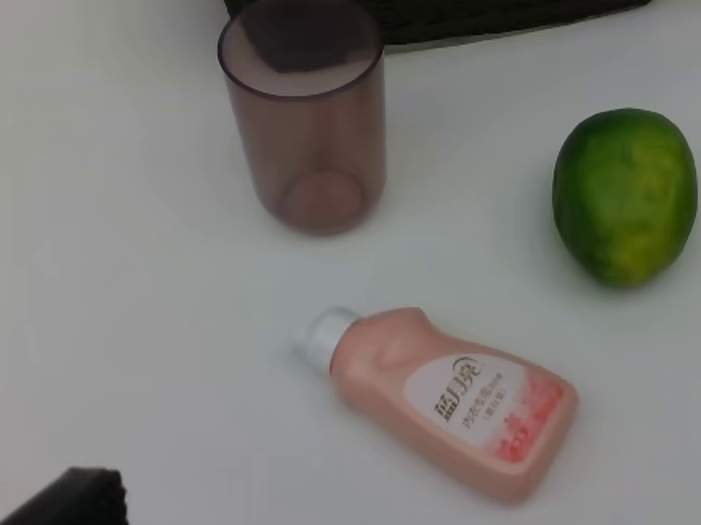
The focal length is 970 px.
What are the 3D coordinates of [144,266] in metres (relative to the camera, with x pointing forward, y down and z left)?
(0.463, 0.002, 0.096)

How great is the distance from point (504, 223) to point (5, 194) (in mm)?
245

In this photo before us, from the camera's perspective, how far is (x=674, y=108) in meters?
0.506

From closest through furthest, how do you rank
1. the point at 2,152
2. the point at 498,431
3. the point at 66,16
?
the point at 498,431 → the point at 2,152 → the point at 66,16

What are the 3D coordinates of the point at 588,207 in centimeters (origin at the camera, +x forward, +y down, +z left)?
(41.3, -2.4, -10.2)

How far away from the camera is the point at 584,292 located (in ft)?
1.448

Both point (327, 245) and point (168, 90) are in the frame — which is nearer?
point (327, 245)

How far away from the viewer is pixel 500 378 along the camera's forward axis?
1.248 feet

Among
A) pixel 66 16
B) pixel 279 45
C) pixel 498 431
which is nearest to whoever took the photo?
pixel 498 431

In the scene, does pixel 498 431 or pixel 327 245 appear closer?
pixel 498 431

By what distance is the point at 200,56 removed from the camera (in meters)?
0.546

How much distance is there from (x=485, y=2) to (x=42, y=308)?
0.274 meters

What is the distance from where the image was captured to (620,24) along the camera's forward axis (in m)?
0.546

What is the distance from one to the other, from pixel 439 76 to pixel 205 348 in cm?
20.3

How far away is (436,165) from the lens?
492mm

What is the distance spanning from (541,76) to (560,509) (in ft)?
0.813

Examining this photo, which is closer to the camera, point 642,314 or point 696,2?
point 642,314

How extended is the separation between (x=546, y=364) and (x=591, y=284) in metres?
0.049

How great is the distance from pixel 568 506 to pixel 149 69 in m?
0.324

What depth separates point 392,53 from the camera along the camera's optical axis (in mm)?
542

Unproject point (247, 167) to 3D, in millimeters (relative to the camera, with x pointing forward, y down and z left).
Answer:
(497, -48, 52)

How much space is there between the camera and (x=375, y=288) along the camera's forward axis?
44.9 cm

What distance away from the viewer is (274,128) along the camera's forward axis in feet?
1.321
